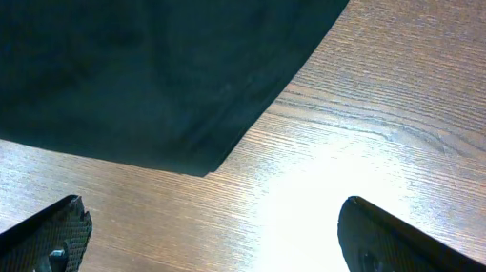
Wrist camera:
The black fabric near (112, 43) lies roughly eighteen centimetres from the fingertips.
